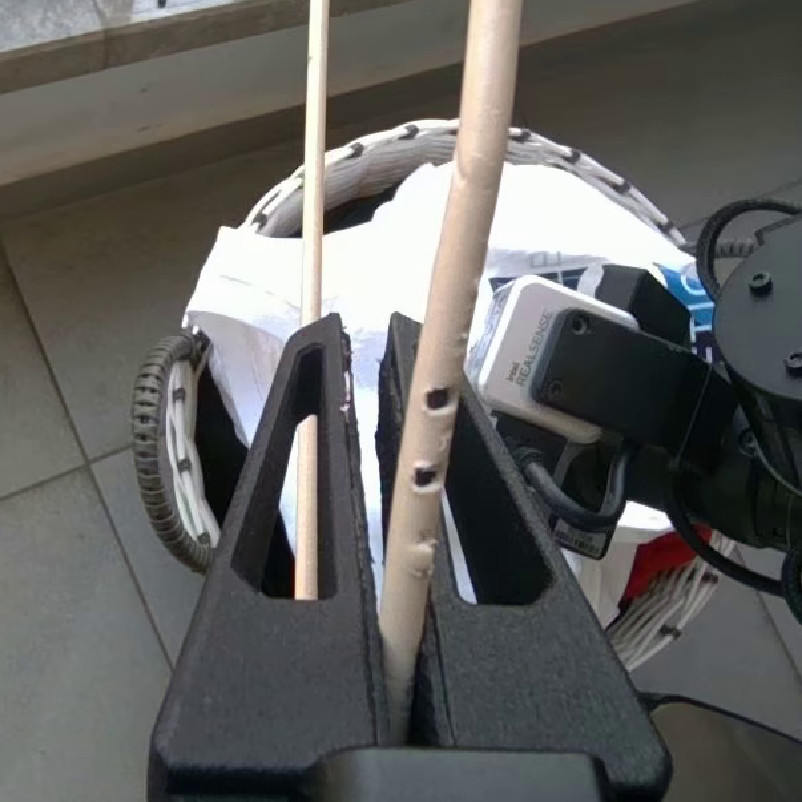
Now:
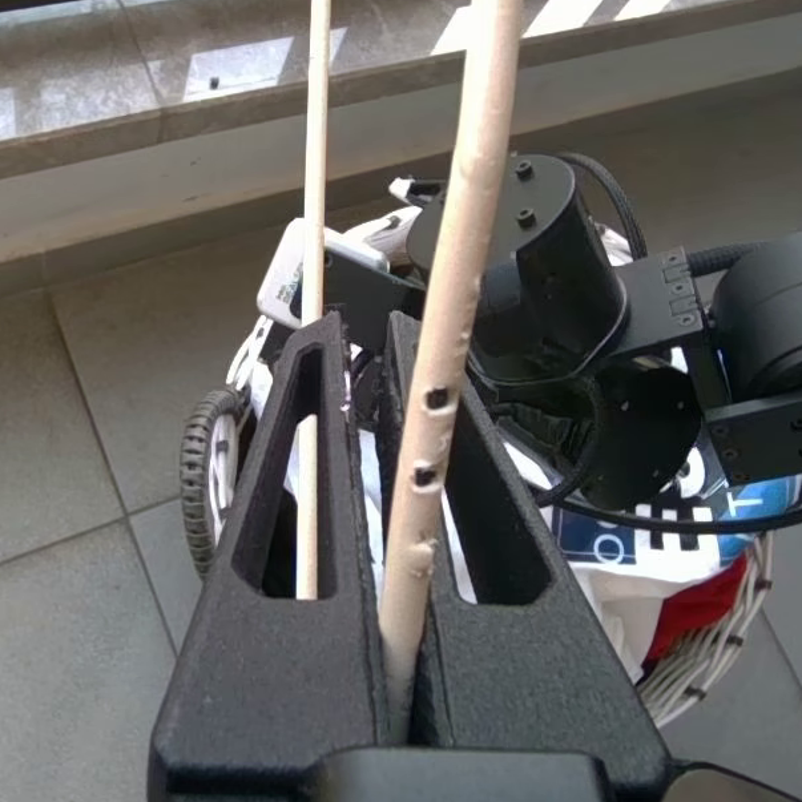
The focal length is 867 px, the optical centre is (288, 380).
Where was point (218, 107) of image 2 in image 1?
[167, 27]
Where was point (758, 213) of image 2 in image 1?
[733, 135]
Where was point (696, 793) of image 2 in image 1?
[667, 726]
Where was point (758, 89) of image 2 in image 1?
[735, 4]
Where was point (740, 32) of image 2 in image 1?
out of view
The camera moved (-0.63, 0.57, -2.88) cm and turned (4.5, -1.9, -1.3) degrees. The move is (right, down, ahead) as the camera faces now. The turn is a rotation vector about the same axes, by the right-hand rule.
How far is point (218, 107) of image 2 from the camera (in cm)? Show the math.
Match in image 1: (167, 27)
Lens distortion: small
Without the rotation = (167, 27) rotated by (-4.5, 1.9, 1.3) degrees = (206, 103)
Shift in x = 206 - 218 = -12 px
Pixels from centre = 206 - 288 = -82 px
Depth = (focal length * move right - pixels from centre * move ahead) / shift = (867 * (-0.63) - (-82) * (-2.88)) / (-12) = (-546.21 - 236.16) / (-12) = -782.37 / (-12) = 65.2 cm
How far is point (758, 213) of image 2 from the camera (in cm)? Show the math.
Match in image 1: (733, 135)
Lens distortion: small
Without the rotation = (733, 135) rotated by (-4.5, 1.9, 1.3) degrees = (766, 214)
Shift in x = 766 - 758 = 8 px, too small to triangulate
Depth by eye ≈ 113.6 cm
